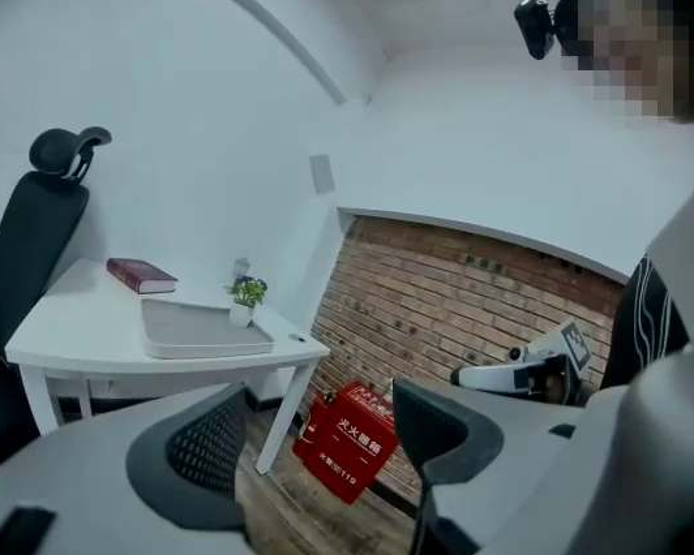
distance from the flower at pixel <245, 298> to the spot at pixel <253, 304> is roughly 2.8 cm
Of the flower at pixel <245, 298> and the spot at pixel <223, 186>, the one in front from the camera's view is the flower at pixel <245, 298>.
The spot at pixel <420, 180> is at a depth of 89.4 cm.
